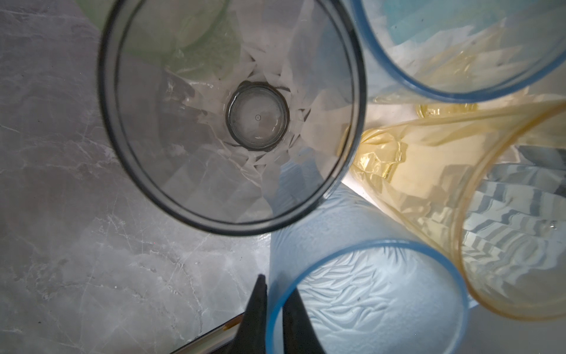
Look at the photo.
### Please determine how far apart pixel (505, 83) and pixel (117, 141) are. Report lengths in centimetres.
Around 12.5 centimetres, point to point.

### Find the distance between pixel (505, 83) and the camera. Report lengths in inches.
2.5 inches or so.

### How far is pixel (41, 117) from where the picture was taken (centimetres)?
Somewhere near 19.8 centimetres.

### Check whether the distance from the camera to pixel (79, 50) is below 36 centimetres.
Yep.

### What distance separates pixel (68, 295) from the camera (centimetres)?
24.4 centimetres.

